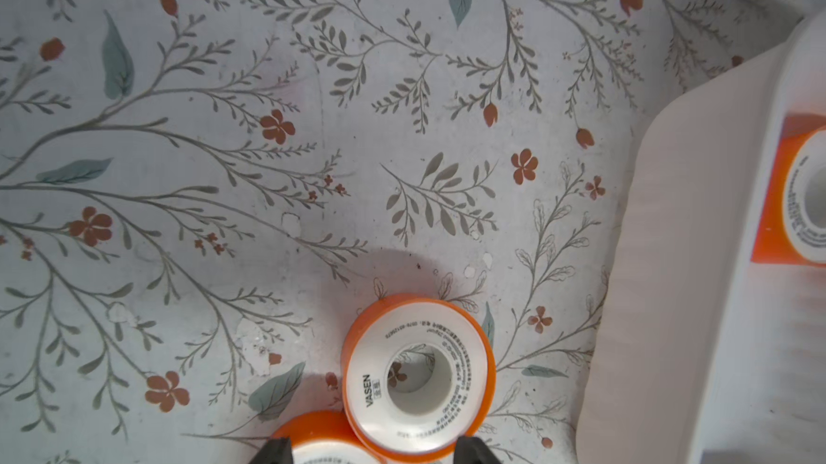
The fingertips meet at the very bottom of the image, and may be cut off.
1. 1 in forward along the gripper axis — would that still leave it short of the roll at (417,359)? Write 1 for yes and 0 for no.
1
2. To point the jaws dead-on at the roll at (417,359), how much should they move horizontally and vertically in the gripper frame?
right by 1.9 cm / down by 2.3 cm
